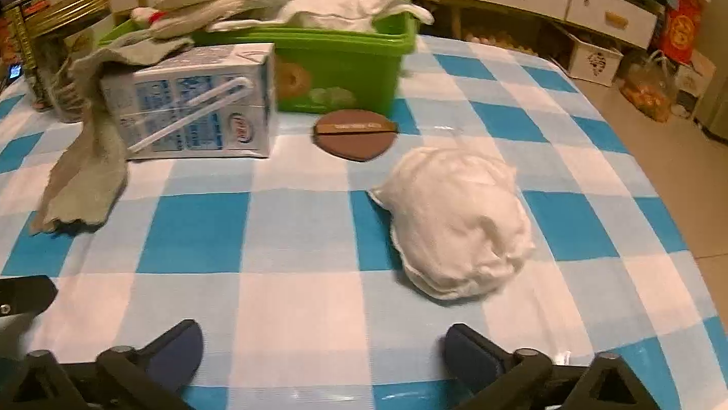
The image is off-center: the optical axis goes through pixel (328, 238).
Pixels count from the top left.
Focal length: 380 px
Prompt: quick one: x, y, z of the brown disc from the camera in centimeters? axes x right, y down, z forward.
Response: (2.0, -6.6, 23.5)

